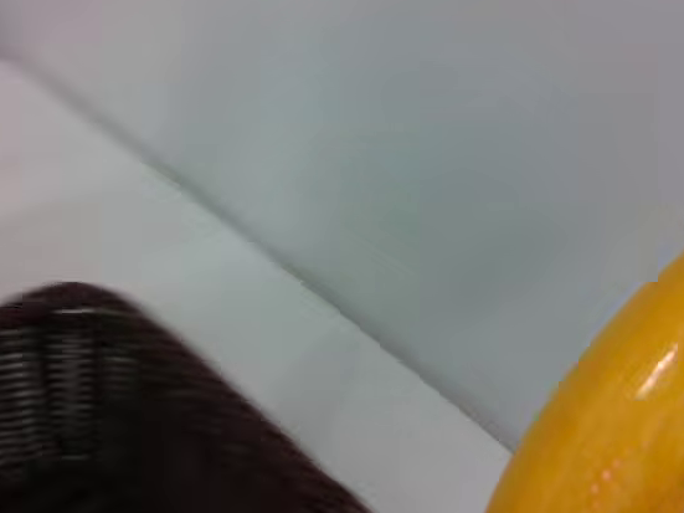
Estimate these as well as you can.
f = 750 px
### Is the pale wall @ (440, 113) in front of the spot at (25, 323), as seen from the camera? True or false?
False

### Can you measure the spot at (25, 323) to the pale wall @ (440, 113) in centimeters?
25.6

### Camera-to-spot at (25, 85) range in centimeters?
70.9

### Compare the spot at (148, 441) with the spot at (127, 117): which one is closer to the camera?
spot at (148, 441)

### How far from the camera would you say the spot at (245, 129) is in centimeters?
56.4

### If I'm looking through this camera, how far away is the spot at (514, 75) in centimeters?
40.9

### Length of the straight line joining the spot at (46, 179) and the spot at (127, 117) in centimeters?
9.1

